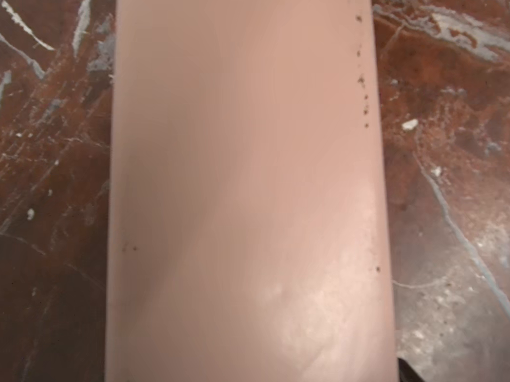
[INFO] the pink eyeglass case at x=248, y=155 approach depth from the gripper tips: 0.015 m
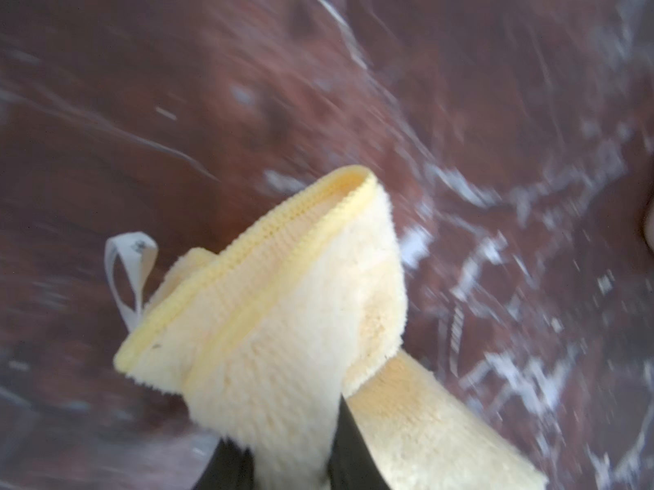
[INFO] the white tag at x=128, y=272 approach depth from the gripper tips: 0.018 m
